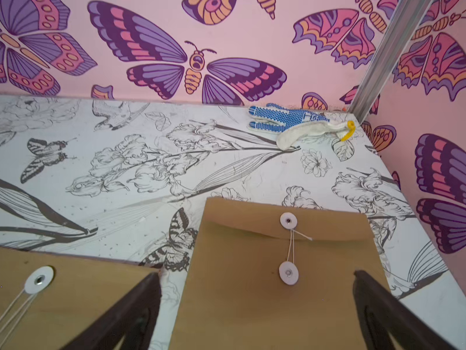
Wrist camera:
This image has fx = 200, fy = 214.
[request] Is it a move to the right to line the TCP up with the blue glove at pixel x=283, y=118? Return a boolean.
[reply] True
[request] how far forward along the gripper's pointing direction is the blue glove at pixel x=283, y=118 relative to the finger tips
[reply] Roughly 35.2 cm
